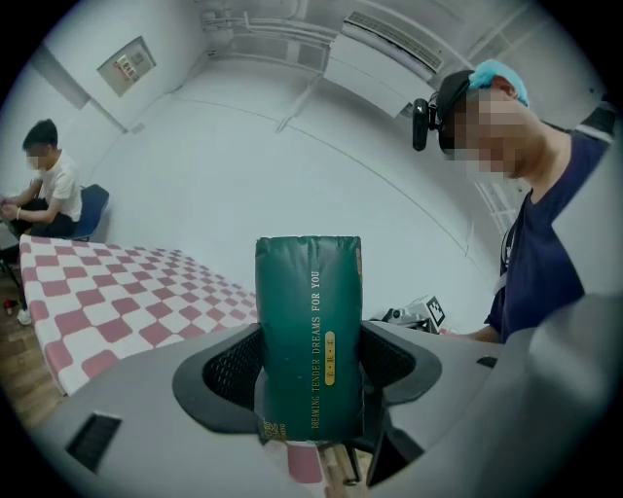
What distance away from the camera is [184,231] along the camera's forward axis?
3.016 feet

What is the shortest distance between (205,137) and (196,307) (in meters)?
1.431

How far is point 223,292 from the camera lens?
2.436 feet

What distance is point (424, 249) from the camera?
1.226 meters

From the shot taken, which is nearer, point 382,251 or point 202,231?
point 202,231

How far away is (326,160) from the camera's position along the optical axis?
43.94 inches

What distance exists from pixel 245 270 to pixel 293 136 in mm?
1185

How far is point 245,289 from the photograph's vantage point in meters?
0.973

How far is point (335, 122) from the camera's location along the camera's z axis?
1156mm

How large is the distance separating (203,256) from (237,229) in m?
0.325

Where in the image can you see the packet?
(309, 330)

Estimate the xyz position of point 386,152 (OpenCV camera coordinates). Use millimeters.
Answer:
(764, -985, 1218)

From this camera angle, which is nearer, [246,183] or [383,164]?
[246,183]

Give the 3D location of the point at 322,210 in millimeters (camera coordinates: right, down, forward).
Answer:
(90, -300, 1089)

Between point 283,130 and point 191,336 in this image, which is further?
point 283,130

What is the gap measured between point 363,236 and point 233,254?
99.7cm

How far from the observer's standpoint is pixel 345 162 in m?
1.140

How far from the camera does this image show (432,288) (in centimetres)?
123.4
